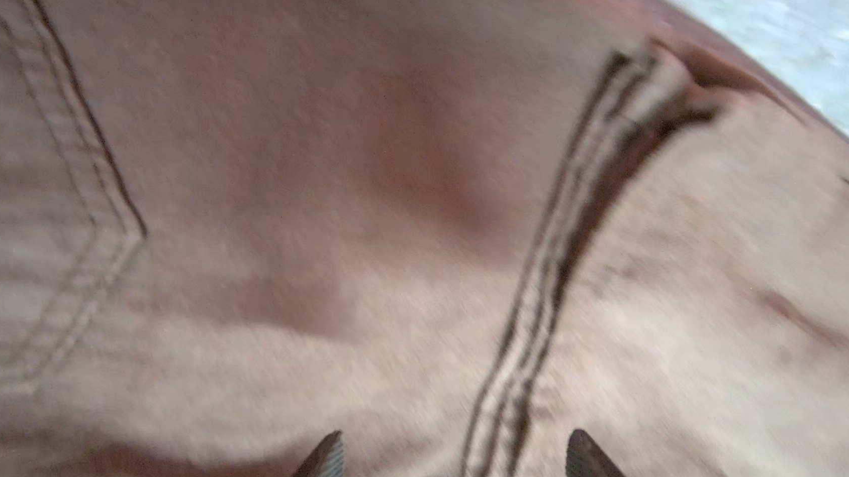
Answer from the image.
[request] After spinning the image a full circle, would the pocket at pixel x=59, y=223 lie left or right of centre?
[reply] left
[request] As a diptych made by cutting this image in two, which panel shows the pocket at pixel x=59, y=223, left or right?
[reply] left
